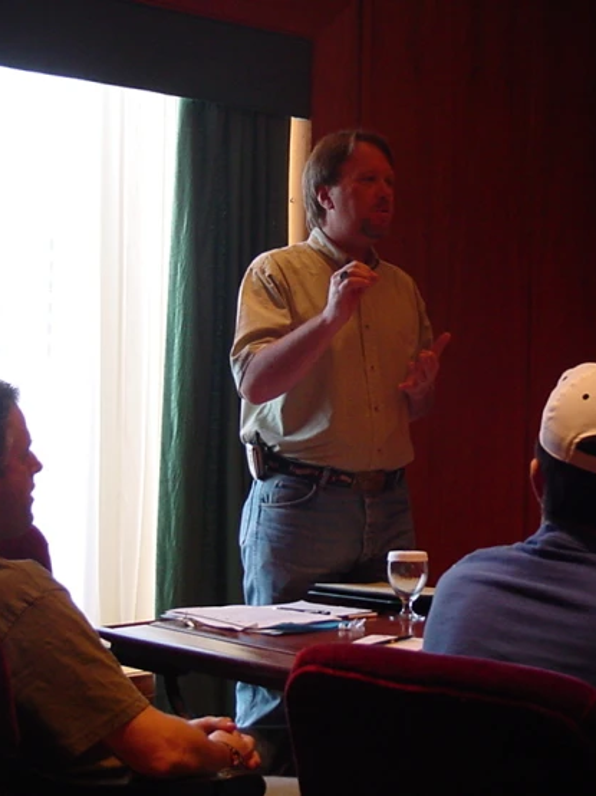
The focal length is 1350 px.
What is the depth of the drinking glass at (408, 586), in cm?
245.9
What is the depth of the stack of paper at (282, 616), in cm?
250.6
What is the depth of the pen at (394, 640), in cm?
227.7
